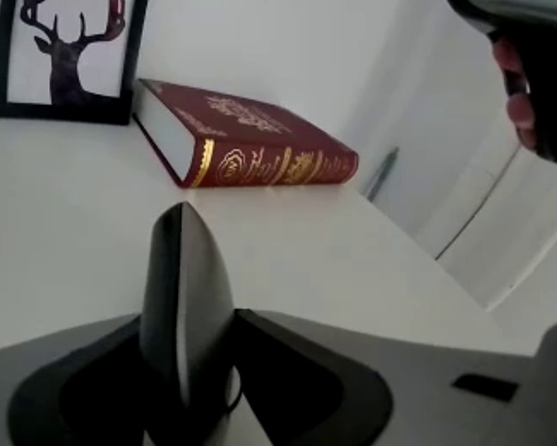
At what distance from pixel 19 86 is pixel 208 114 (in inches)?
7.81

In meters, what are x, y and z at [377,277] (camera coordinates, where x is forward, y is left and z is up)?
(0.244, -0.090, -0.049)

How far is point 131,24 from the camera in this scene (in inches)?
7.50

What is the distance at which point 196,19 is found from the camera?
25.2 cm

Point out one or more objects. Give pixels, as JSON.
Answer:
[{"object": "dark computer mouse", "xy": [184, 289]}]

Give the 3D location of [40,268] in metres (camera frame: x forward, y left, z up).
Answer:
(0.093, 0.114, -0.028)

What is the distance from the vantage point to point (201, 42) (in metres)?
0.277

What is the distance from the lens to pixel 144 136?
0.788ft

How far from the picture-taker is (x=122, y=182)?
170 millimetres

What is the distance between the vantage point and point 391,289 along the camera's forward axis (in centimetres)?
24.1

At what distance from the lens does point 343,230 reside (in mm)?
281

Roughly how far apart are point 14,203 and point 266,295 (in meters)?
0.170

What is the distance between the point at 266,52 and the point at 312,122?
0.206 m

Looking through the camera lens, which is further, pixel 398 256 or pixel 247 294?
pixel 398 256

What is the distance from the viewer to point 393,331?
19.6 centimetres

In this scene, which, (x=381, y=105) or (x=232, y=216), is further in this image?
(x=381, y=105)

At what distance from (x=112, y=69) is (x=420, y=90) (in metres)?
0.864

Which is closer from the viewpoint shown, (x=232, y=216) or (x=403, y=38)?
(x=232, y=216)
